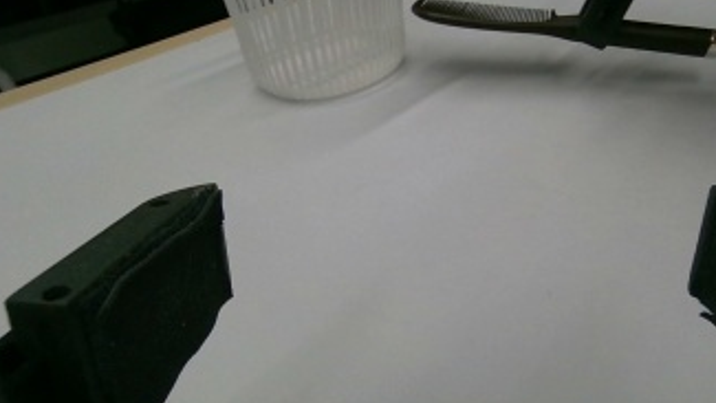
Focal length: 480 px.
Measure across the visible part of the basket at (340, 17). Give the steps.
Physical size ≈ 11.9 cm
Edges: (230, 17), (402, 17)
Size in the image = 402 − 230 = 172 px
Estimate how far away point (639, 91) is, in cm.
34.5
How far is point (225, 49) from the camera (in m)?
0.443
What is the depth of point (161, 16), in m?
1.216
